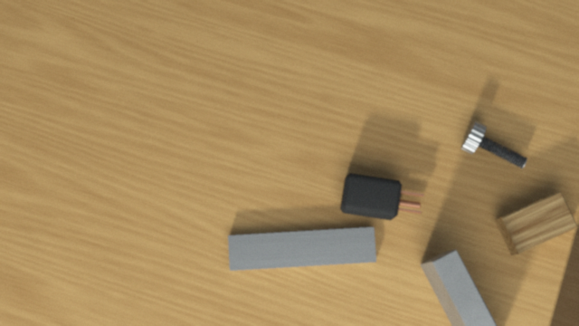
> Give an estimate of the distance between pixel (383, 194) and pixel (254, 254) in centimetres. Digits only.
10.4
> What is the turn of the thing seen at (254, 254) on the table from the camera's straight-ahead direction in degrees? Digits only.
85
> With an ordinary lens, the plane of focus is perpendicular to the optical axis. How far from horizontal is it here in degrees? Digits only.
8
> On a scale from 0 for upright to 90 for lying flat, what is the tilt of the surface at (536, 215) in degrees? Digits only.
90
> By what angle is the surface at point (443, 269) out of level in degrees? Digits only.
1
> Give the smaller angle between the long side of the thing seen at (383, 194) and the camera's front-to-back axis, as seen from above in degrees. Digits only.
83
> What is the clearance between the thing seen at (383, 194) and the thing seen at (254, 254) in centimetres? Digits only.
0.7
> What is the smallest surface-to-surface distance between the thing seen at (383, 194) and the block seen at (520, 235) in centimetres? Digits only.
5.8
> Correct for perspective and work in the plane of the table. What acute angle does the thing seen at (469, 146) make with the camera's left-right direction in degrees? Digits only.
27
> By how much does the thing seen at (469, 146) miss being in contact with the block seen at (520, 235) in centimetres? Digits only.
2.6
